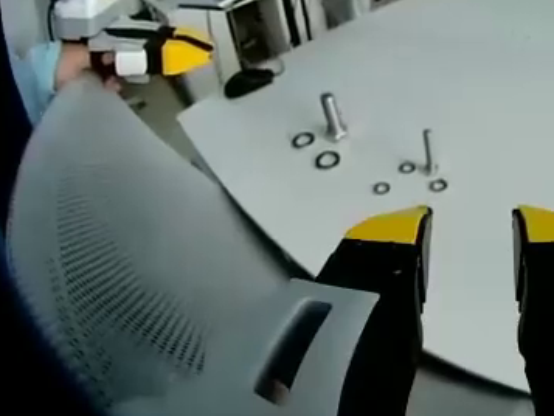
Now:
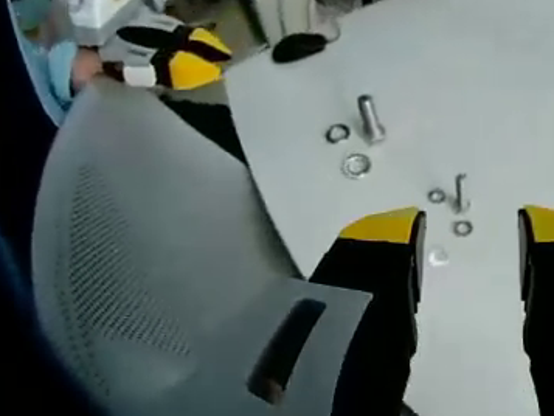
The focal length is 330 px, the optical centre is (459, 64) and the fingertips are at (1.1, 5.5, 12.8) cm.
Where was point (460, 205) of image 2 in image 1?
[430, 168]
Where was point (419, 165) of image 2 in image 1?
[385, 147]
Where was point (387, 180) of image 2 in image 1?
[358, 167]
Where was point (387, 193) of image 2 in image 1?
[360, 177]
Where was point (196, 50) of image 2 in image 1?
[185, 40]
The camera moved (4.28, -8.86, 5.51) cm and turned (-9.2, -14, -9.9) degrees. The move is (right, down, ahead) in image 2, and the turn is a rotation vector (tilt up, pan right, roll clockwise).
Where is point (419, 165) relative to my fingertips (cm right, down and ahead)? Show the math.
In image 1: (385, 147)
Lens distortion: small
With the camera's turn undone = (385, 147) rotated by (9.2, 14, 9.9) degrees = (459, 85)
Disparity in y = 85 − 165 = -80 px
Pixels from centre = 85 − 64 = 21 px
Depth = (focal length × move down − pixels from centre × move ahead) ÷ disparity = (330 × (-8.86) − 21 × 5.51) ÷ (-80) = (-2923.8 − 115.71) ÷ (-80) = -3039.51 ÷ (-80) = 38.0 cm
Right of the camera ≈ -4.8 cm
Down from the camera ≈ 12.1 cm
From the fingertips = (right, down, depth) − fingertips = (-4.8, 12.1, 38.0) − (1.1, 5.5, 12.8) = (-5.9, 6.6, 25.2) cm
Would the fingertips close on that exact spot? no
